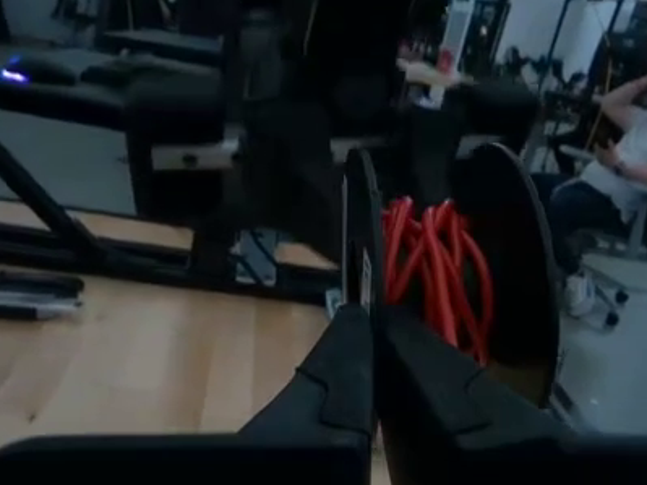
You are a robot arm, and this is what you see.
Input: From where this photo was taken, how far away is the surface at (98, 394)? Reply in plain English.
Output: The estimated depth of the surface at (98, 394) from the camera is 464 mm.
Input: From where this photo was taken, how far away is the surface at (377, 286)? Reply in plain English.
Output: The estimated depth of the surface at (377, 286) from the camera is 103 mm.
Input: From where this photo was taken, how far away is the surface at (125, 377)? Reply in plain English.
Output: The estimated depth of the surface at (125, 377) from the camera is 490 mm.
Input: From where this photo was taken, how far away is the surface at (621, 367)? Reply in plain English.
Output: The estimated depth of the surface at (621, 367) from the camera is 2334 mm.
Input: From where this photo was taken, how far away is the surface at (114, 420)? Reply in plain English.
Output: The estimated depth of the surface at (114, 420) from the camera is 441 mm.
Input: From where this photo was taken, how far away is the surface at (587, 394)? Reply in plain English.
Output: The estimated depth of the surface at (587, 394) from the camera is 2086 mm.
